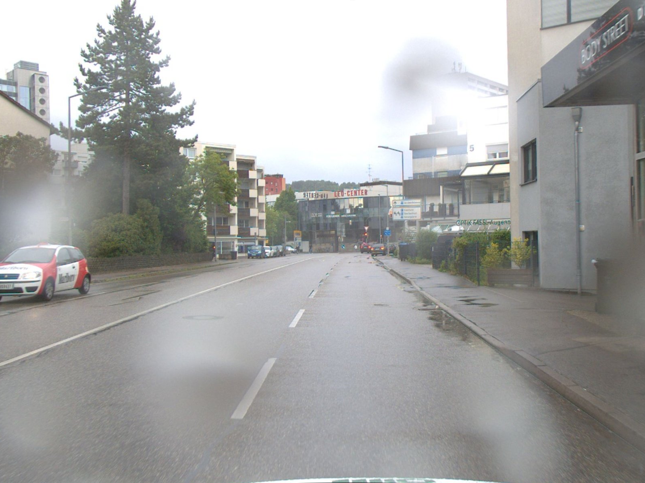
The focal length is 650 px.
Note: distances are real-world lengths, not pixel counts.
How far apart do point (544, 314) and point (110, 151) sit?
110ft

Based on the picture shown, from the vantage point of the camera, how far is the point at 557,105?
915 cm

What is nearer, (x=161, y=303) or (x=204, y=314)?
(x=204, y=314)

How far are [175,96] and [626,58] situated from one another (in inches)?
1496

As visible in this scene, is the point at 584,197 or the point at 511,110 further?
the point at 511,110

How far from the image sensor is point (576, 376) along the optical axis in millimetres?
6694

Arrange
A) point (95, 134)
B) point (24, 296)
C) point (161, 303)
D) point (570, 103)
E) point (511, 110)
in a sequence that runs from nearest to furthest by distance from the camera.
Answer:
point (570, 103)
point (161, 303)
point (24, 296)
point (511, 110)
point (95, 134)

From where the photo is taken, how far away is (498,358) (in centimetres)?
855

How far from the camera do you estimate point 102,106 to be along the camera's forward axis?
44152 millimetres

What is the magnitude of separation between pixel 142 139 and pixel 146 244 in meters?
6.40

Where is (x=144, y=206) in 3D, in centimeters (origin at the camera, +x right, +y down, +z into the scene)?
(-1147, -215, 4251)

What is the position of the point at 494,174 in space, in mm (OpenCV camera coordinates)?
(13847, -5172, 51933)

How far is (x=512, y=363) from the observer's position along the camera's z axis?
26.2 ft

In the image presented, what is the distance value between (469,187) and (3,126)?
113 feet

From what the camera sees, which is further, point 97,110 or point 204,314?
point 97,110

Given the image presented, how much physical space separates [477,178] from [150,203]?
2592 centimetres

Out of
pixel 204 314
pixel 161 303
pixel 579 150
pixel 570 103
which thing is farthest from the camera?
pixel 579 150

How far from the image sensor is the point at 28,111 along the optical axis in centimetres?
4429

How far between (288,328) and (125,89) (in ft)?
110

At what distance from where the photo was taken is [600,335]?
918cm

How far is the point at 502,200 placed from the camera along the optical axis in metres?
51.6

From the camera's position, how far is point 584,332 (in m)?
9.82

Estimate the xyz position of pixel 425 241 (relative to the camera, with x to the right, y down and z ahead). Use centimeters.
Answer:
(722, -2, 4518)
